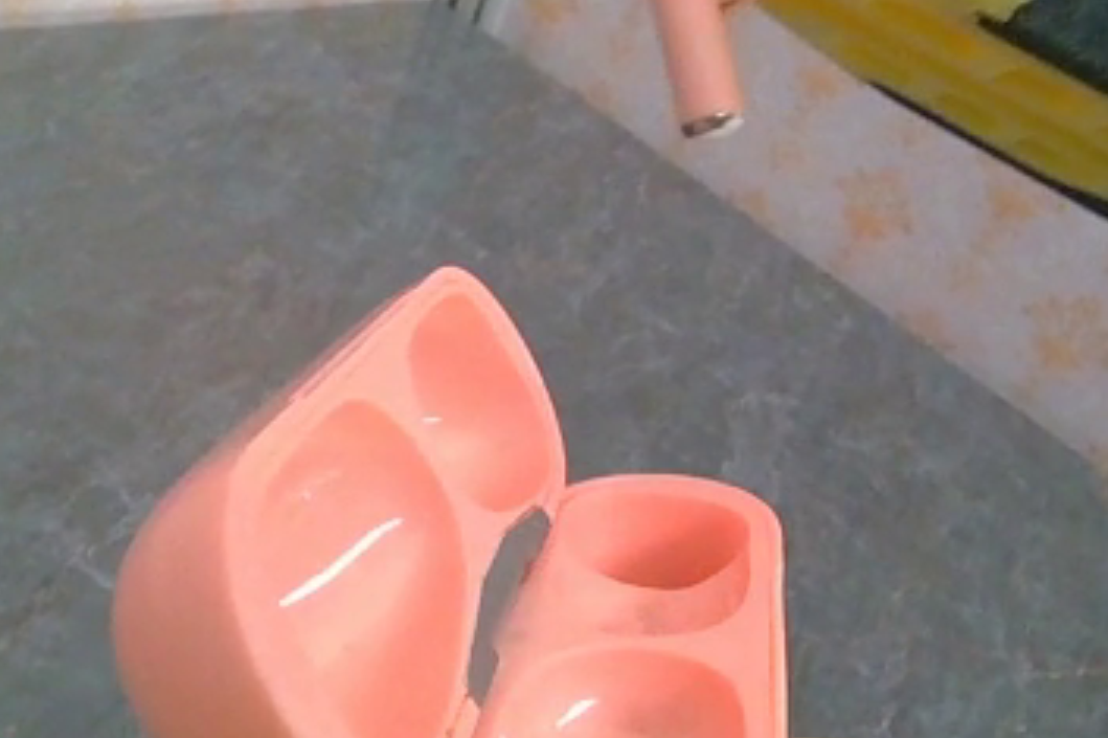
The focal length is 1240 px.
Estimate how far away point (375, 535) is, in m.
0.077
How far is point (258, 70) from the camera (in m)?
0.690
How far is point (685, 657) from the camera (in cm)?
8.2
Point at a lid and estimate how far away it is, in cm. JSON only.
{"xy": [284, 698], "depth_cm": 5.6}
